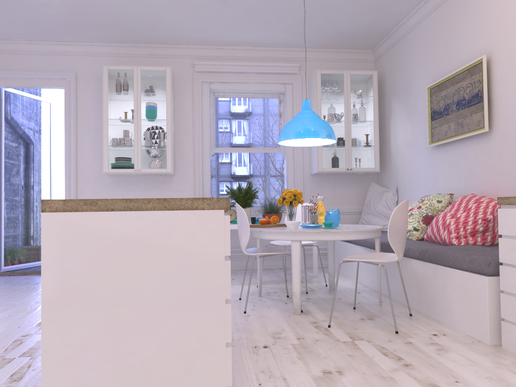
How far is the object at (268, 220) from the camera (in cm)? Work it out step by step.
Edges: (258, 221), (279, 219)
True size ≈ 18.6 cm
Apparent size = √((279 - 258)² + (221 - 219)²) = 21 px
Focal length ≈ 450 px
Depth = focal length · true size / apparent size = 450 · 18.6 / 21 = 398.6 cm
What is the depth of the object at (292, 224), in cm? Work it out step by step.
Edges: (284, 222), (301, 223)
True size ≈ 14.1 cm
Apparent size = √((301 - 284)² + (223 - 222)²) = 17 px
Depth = focal length · true size / apparent size = 450 · 14.1 / 17 = 373.2 cm
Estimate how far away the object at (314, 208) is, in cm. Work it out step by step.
Edges: (316, 196), (311, 224)
True size ≈ 24.7 cm
Apparent size = √((316 - 311)² + (224 - 196)²) = 28 px
Depth = focal length · true size / apparent size = 450 · 24.7 / 28 = 397.0 cm
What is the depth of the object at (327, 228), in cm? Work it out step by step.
Edges: (319, 227), (337, 228)
True size ≈ 14.3 cm
Apparent size = √((337 - 319)² + (228 - 227)²) = 18 px
Depth = focal length · true size / apparent size = 450 · 14.3 / 18 = 357.5 cm
